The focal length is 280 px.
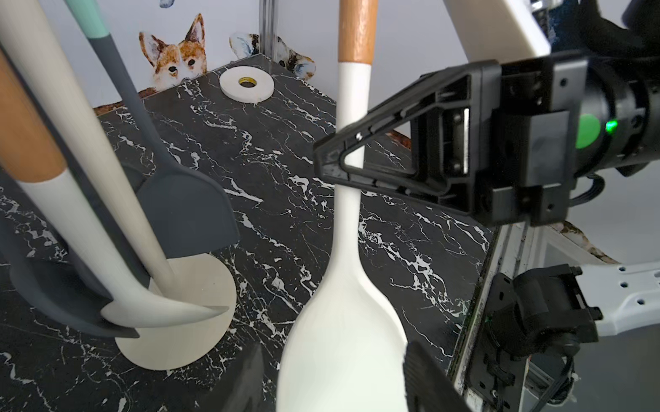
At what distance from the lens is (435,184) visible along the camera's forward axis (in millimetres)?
142

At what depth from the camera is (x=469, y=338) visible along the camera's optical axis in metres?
0.424

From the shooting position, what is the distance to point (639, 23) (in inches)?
5.03

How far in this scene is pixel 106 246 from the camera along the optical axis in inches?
6.21

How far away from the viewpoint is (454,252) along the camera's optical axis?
50.8 cm

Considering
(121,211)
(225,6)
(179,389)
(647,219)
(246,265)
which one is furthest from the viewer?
(225,6)

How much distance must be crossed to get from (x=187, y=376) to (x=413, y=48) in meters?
0.640

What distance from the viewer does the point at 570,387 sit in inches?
15.93

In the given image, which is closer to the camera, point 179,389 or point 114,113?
point 179,389

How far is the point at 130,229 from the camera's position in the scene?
21.6cm

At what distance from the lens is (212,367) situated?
0.340 meters

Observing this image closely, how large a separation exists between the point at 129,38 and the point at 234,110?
20.7 cm

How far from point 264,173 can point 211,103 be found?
0.212 m

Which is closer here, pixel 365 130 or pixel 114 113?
pixel 365 130

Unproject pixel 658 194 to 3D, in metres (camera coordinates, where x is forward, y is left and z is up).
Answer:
(0.467, -0.557, 0.019)

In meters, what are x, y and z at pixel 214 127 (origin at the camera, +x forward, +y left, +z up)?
(0.560, 0.228, 0.147)

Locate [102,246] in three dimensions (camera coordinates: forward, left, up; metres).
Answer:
(0.154, 0.122, -0.020)

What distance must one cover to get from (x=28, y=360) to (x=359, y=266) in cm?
38.6

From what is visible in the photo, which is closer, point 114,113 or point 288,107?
point 114,113

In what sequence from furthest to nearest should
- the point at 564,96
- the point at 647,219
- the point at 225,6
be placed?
1. the point at 225,6
2. the point at 647,219
3. the point at 564,96

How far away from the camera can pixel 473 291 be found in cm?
47.2

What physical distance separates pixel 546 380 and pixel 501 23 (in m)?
0.480

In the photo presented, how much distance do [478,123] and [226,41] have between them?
0.731 m
